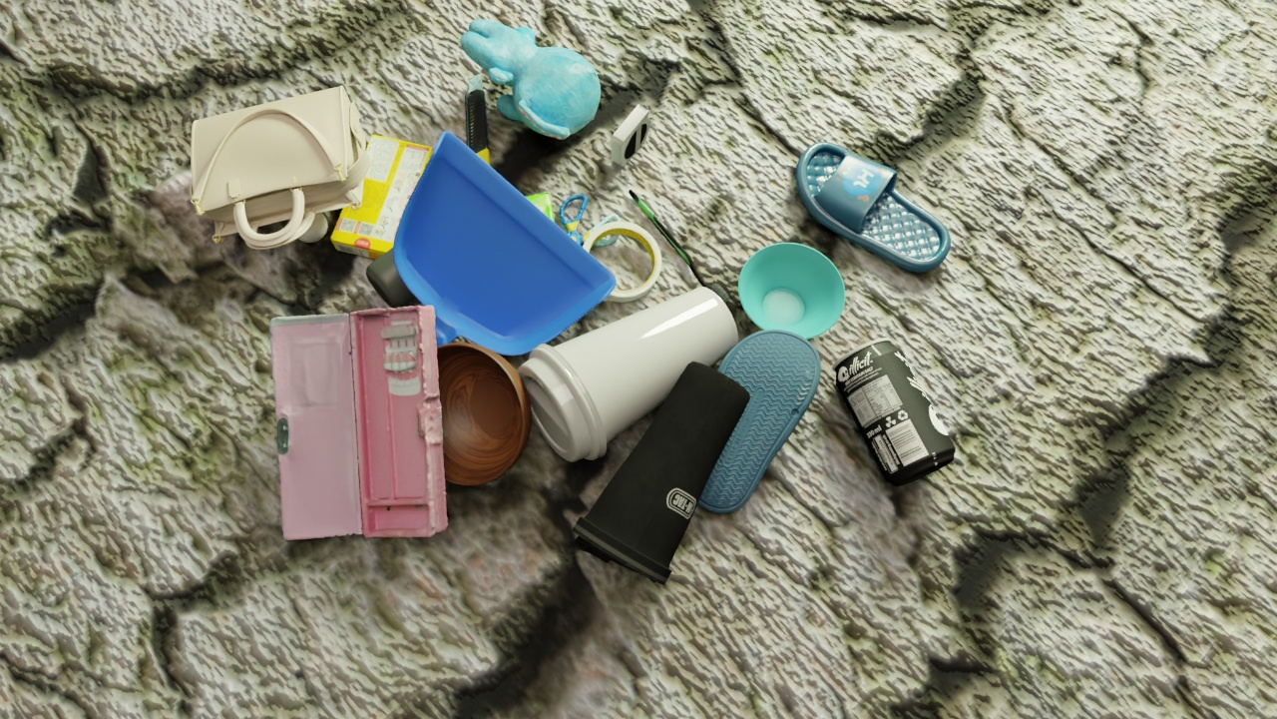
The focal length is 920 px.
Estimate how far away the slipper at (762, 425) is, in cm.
98.7
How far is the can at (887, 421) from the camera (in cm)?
98.8
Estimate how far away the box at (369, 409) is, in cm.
93.3
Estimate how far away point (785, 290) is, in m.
1.027
